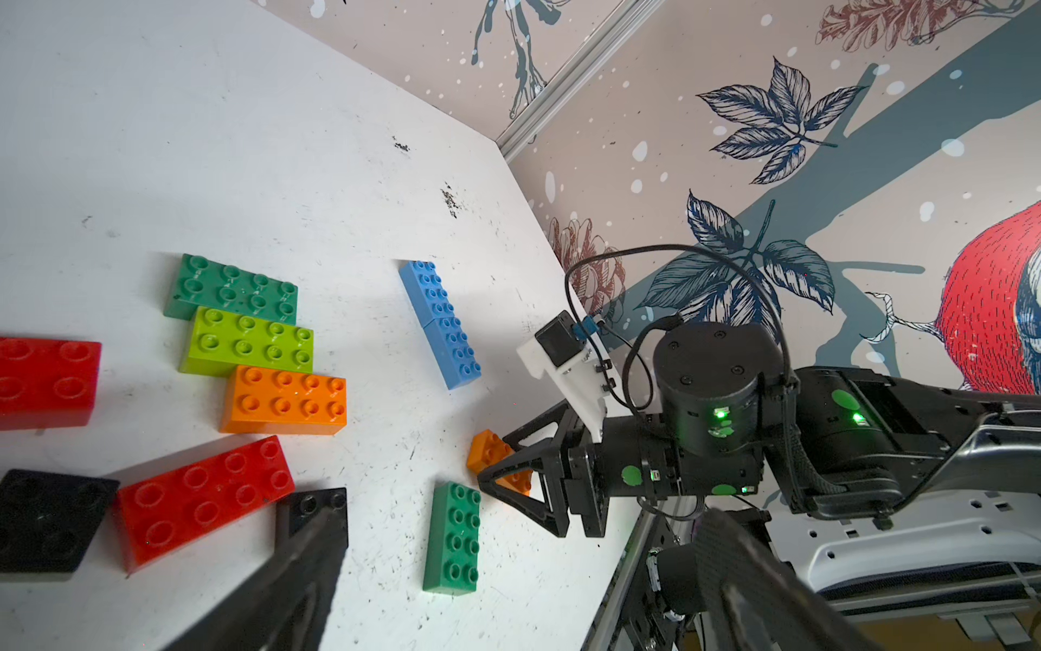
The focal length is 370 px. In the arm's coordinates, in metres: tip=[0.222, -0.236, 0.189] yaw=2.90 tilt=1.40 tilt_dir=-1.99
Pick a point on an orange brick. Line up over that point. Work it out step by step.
Orange brick: at (272, 401)
Spot straight below the gripper: (251, 635)
Error right in the picture ≈ -0.046 m (measured in the arm's xy plane; from this camera angle, the point appears right of the landing spot)
Error up in the picture ≈ 0.093 m
Picture right, in the arm's axes = (cos(yaw), sin(yaw)) = (cos(2.90), sin(2.90)) = (-0.971, 0.239)
Picture up, in the arm's axes = (-sin(yaw), cos(yaw)) = (-0.239, -0.971)
Move = error right * picture right + error up * picture up = -0.046 * (-0.971, 0.239) + 0.093 * (-0.239, -0.971) = (0.022, -0.101) m
Target = tip + move = (0.222, -0.236) + (0.022, -0.101) = (0.244, -0.337) m
Length of the move = sqrt(0.022^2 + (-0.101)^2) = 0.103 m
Lined up before the move (within 0.02 m)? 0.103 >= 0.02, so no
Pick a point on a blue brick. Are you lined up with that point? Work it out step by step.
Blue brick: at (461, 369)
Spot straight below the gripper: (251, 635)
Error right in the picture ≈ 0.080 m
Error up in the picture ≈ 0.194 m
Picture right, in the arm's axes = (cos(yaw), sin(yaw)) = (cos(2.90), sin(2.90)) = (-0.971, 0.239)
Picture up, in the arm's axes = (-sin(yaw), cos(yaw)) = (-0.239, -0.971)
Move = error right * picture right + error up * picture up = 0.080 * (-0.971, 0.239) + 0.194 * (-0.239, -0.971) = (-0.124, -0.169) m
Target = tip + move = (0.222, -0.236) + (-0.124, -0.169) = (0.098, -0.405) m
Length of the move = sqrt((-0.124)^2 + (-0.169)^2) = 0.210 m
Lined up (within 0.02 m)? 0.210 >= 0.02, so no
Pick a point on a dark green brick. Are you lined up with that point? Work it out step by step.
Dark green brick: at (450, 577)
Spot straight below the gripper: (251, 635)
Error right in the picture ≈ 0.097 m
Error up in the picture ≈ 0.037 m
Picture right, in the arm's axes = (cos(yaw), sin(yaw)) = (cos(2.90), sin(2.90)) = (-0.971, 0.239)
Picture up, in the arm's axes = (-sin(yaw), cos(yaw)) = (-0.239, -0.971)
Move = error right * picture right + error up * picture up = 0.097 * (-0.971, 0.239) + 0.037 * (-0.239, -0.971) = (-0.103, -0.013) m
Target = tip + move = (0.222, -0.236) + (-0.103, -0.013) = (0.119, -0.249) m
Length of the move = sqrt((-0.103)^2 + (-0.013)^2) = 0.104 m
Lined up (within 0.02 m)? 0.104 >= 0.02, so no
